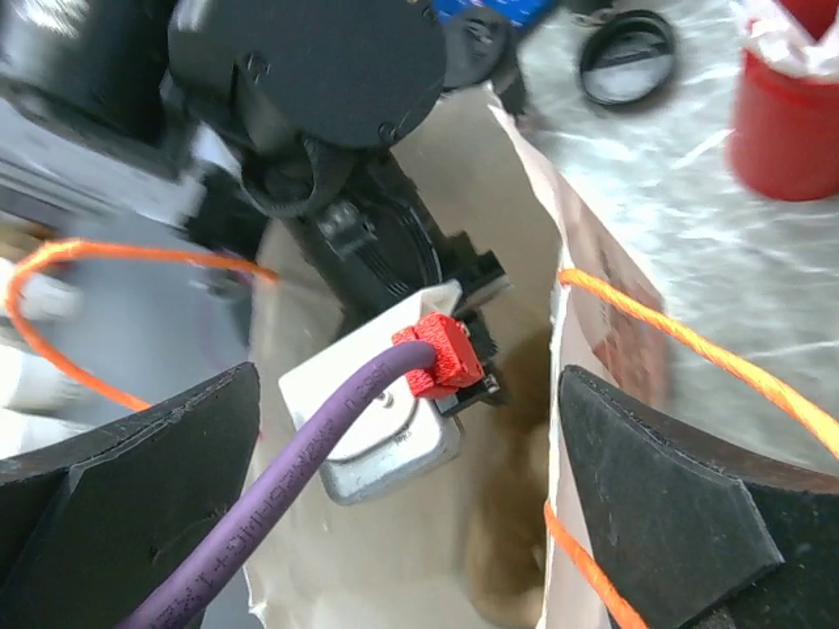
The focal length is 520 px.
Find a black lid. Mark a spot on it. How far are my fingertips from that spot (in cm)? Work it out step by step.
Where the fingertips would meet: at (411, 375), depth ~ 14.9 cm
Black lid: at (627, 59), depth ~ 50.0 cm
Forward = object depth - fingertip depth = 50.0 - 14.9 = 35.1 cm
Right of the fingertips ~ 19.9 cm
Down from the fingertips ~ -26.5 cm
Distance = sqrt(forward**2 + right**2 + down**2) = sqrt(35.1**2 + 19.9**2 + (-26.5)**2) = 48.3 cm
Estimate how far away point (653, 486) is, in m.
0.087
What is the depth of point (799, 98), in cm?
30.9
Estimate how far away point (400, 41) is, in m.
0.140
